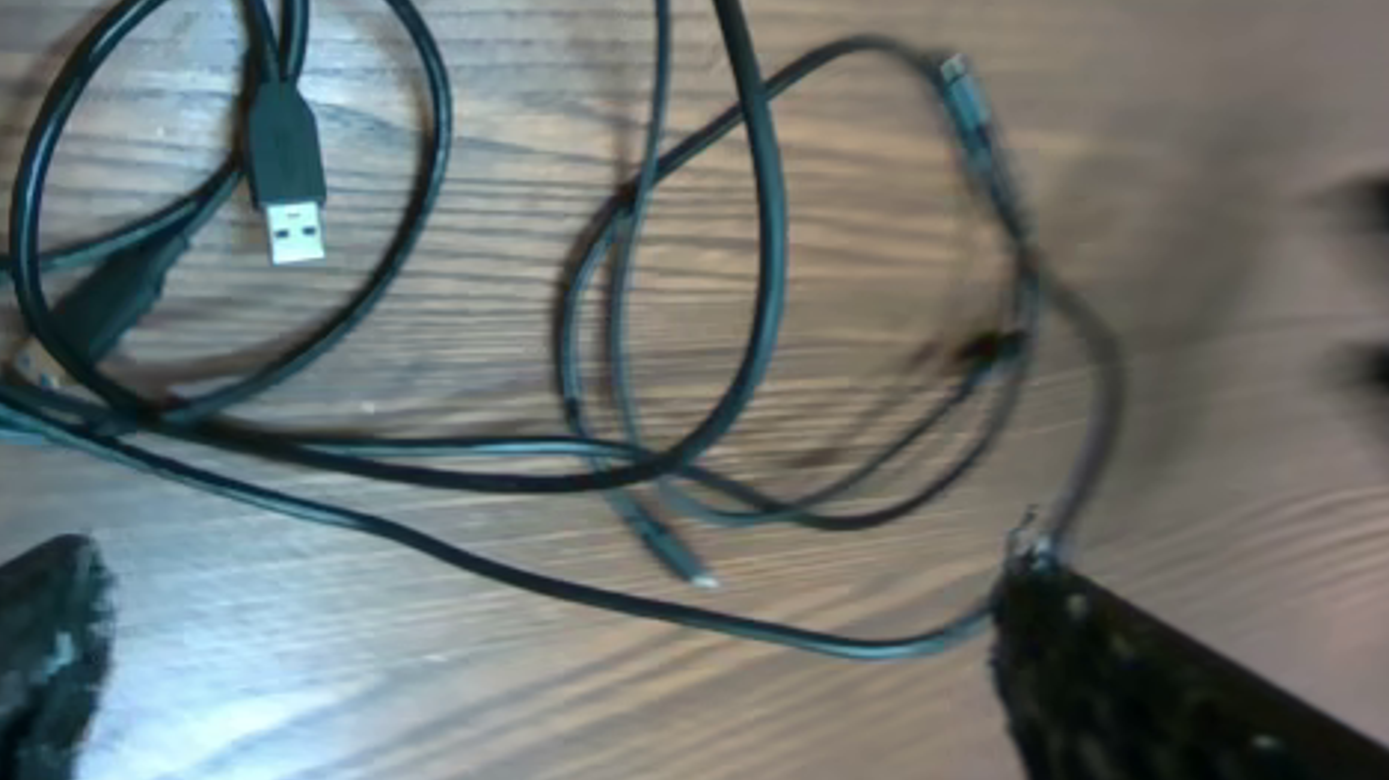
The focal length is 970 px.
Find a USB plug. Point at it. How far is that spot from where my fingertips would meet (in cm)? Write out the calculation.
Where the fingertips would meet: at (557, 597), depth ≈ 9.5 cm
USB plug: at (283, 134), depth ≈ 22.5 cm
Forward = object depth − fingertip depth = 22.5 − 9.5 = 13.0 cm
Right of the fingertips ≈ -6.5 cm
Down from the fingertips ≈ -6.2 cm
Distance = √(forward² + right² + down²) = √(13.0² + (-6.5)² + (-6.2)²) = 15.8 cm
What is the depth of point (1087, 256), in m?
0.367
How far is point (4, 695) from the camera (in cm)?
7.8
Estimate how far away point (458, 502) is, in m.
0.272
